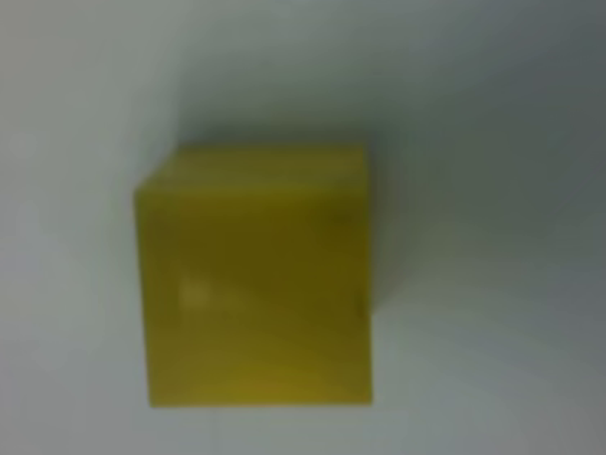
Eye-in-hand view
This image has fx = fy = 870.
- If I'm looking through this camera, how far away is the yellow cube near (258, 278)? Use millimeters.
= 143
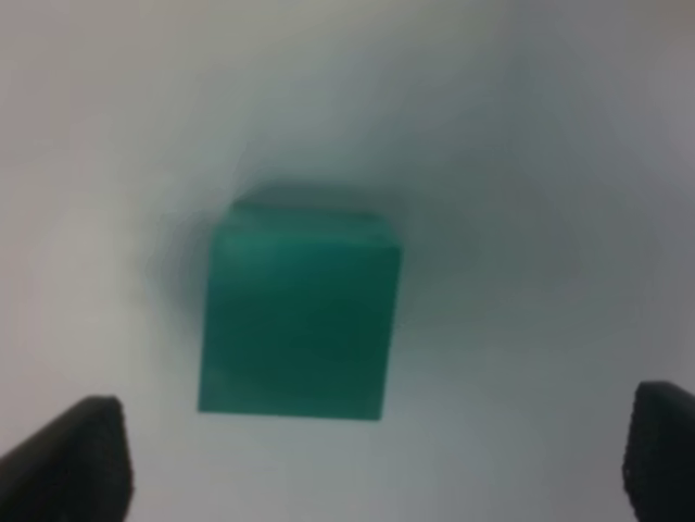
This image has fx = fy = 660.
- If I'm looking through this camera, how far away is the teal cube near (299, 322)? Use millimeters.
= 129
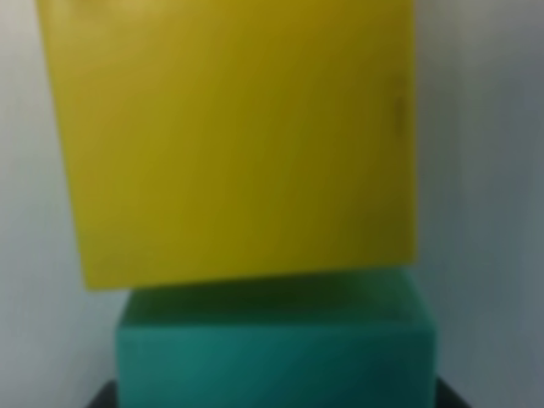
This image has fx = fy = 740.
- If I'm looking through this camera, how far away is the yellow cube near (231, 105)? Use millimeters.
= 94
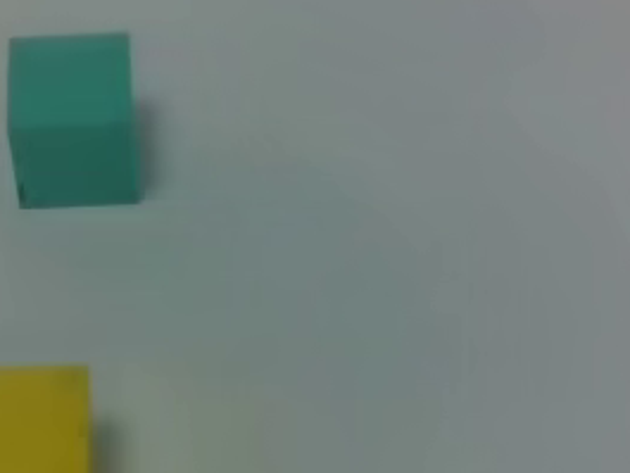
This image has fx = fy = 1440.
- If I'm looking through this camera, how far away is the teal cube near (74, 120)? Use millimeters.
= 430
